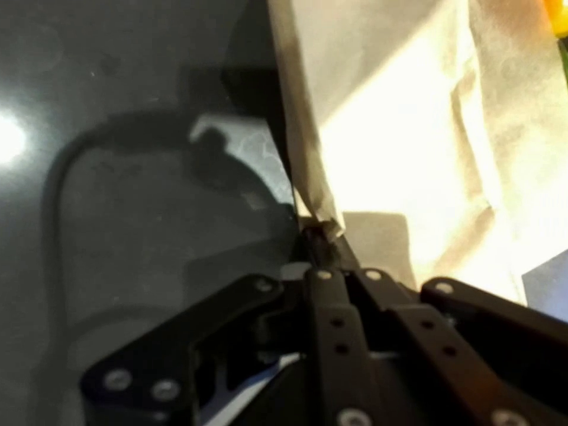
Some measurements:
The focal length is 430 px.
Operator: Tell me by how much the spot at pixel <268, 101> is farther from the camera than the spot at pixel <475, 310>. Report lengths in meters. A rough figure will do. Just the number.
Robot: 0.05
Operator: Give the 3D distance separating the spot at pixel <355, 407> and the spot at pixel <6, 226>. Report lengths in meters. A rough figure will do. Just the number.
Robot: 0.13
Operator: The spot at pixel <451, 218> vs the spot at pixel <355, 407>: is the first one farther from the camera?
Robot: Yes.
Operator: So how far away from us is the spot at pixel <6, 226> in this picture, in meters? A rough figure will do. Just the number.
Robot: 0.14
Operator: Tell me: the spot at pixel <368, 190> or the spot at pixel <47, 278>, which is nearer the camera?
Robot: spot at pixel <47, 278>
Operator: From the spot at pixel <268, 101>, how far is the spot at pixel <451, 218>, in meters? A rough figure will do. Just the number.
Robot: 0.09
